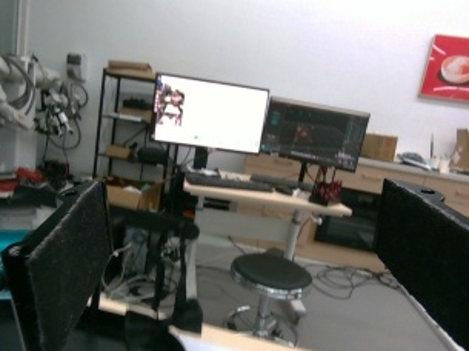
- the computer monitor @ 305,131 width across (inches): 12.4
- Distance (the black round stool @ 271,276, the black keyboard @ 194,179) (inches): 23.9
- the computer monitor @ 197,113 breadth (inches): 13.6
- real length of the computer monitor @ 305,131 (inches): 20.5
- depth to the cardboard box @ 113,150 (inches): 124.6
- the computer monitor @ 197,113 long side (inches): 23.4
